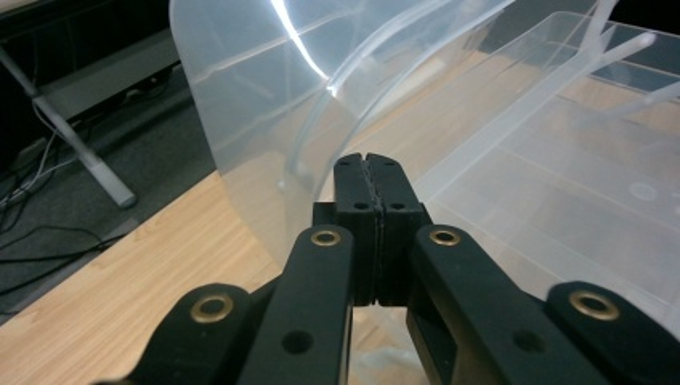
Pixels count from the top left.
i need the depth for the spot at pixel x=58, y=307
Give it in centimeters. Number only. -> 36.5
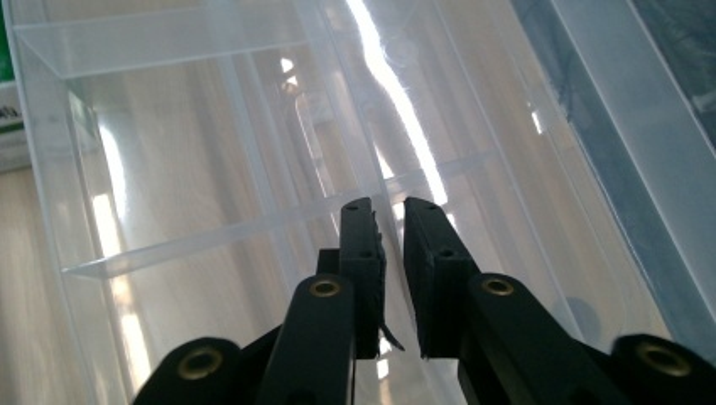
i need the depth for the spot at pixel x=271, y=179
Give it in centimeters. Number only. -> 25.9
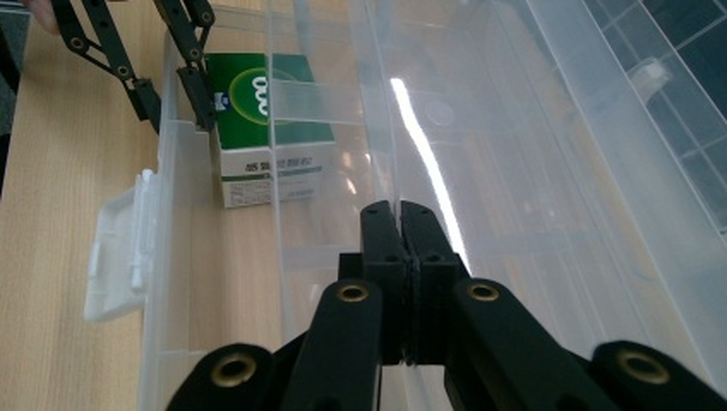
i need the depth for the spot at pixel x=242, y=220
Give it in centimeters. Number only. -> 29.6
